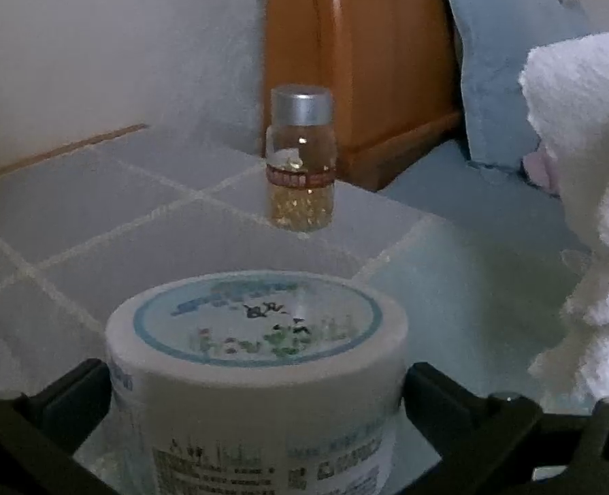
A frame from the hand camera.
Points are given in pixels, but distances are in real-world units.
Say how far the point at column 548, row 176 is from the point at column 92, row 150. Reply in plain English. The straight-line distance between the point at column 548, row 176 and the point at column 92, row 150 is 61 cm.
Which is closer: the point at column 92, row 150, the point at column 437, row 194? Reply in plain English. Of the point at column 92, row 150 and the point at column 437, row 194, nearest the camera position is the point at column 92, row 150.
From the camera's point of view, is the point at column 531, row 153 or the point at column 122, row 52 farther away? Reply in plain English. Given the point at column 122, row 52 and the point at column 531, row 153, the farther one from the lens is the point at column 531, row 153.
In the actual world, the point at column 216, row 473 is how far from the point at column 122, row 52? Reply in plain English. In the real scene, the point at column 216, row 473 and the point at column 122, row 52 are separated by 48 cm, point to point.
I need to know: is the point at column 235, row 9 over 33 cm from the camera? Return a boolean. True
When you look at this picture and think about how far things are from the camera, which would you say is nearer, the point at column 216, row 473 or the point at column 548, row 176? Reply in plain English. From the camera's viewpoint, the closer of the point at column 216, row 473 and the point at column 548, row 176 is the point at column 216, row 473.
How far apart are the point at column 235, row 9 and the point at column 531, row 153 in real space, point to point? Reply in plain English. Measured point to point, the point at column 235, row 9 and the point at column 531, row 153 are 48 cm apart.
